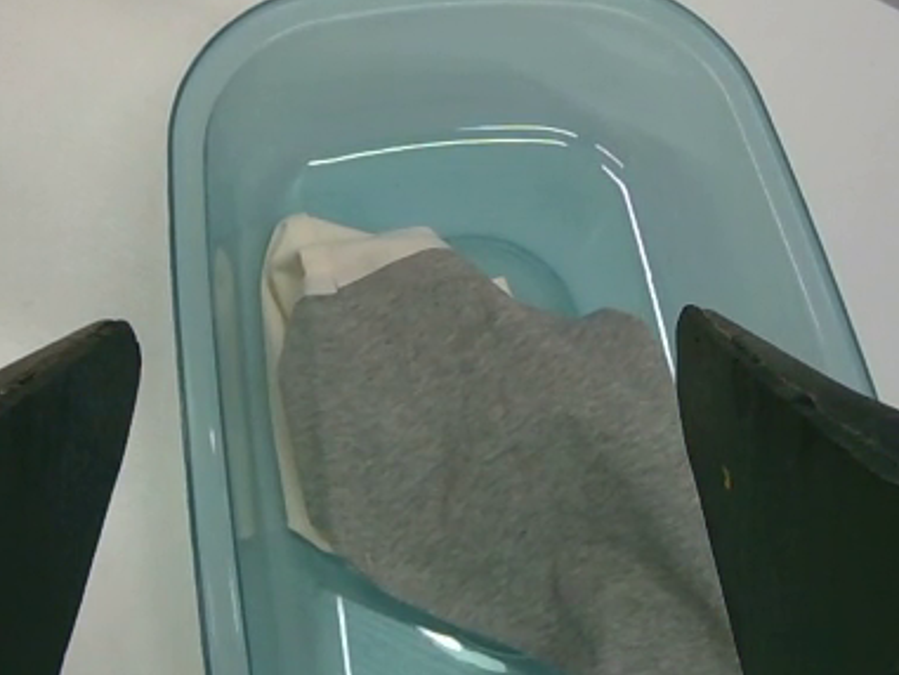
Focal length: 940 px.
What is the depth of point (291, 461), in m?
0.37
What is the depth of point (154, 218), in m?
0.42
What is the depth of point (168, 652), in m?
0.34
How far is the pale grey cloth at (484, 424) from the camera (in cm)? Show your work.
Real size ≈ 15.6 cm
Opposite edges: (444, 252), (539, 659)
Size in the image = √((539 − 444)² + (659 − 252)²) = 418 px
Distance = focal length × real size ÷ size in the image = 940 × 15.6 ÷ 418 = 35.1 cm
